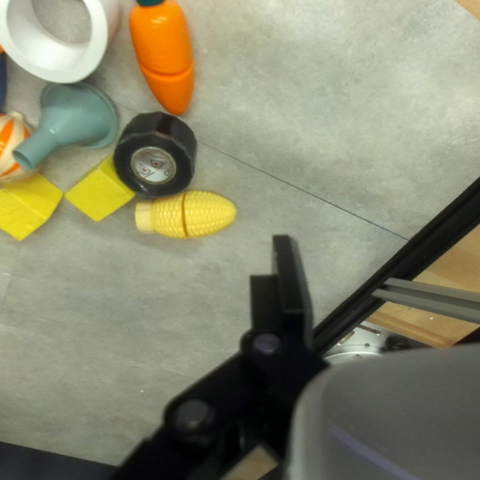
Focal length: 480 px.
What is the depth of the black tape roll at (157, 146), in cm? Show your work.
Actual size: about 5.4 cm
Edges: (117, 141), (194, 167)
Size in pixels = sqrt((194 - 117)^2 + (167 - 141)^2) = 81 px
Distance = focal length * actual size / size in pixels = 480 * 5.4 / 81 = 32.0 cm
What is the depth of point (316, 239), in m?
0.42
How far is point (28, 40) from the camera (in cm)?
28.0
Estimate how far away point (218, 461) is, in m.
0.10
